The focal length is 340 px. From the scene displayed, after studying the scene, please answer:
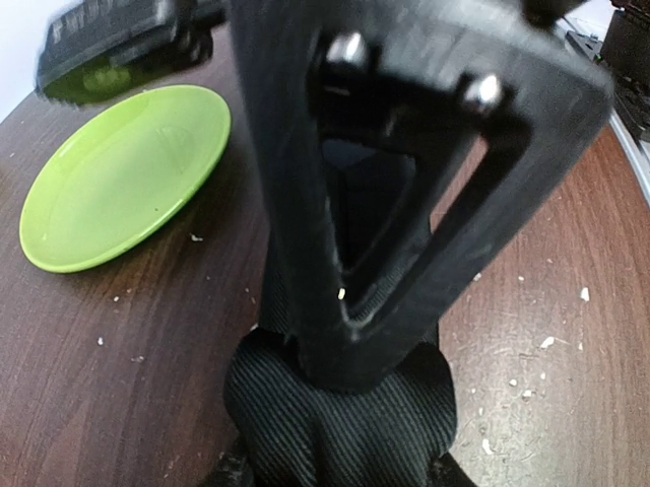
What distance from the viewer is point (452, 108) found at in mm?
53

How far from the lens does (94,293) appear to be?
14.0 centimetres

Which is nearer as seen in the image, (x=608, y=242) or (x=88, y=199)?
(x=608, y=242)

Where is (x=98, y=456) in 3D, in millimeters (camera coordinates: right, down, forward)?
(-95, 82, 99)

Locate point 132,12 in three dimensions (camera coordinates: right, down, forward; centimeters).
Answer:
(-4.9, -5.9, 5.9)

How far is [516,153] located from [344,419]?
63 mm

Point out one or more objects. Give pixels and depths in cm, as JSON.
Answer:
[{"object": "round lime-green plate", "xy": [122, 178], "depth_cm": 18.0}]

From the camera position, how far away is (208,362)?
120mm

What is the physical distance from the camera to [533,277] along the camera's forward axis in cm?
12.8

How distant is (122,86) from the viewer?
87 mm

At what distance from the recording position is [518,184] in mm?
51

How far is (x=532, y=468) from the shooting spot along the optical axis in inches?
3.50

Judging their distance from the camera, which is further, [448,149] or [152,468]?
[152,468]

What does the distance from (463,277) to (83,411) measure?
0.15 meters

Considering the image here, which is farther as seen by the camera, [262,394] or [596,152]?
[596,152]

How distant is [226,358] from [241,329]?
1.3 centimetres

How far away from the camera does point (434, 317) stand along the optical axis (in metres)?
0.07

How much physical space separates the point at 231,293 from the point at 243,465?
0.08m
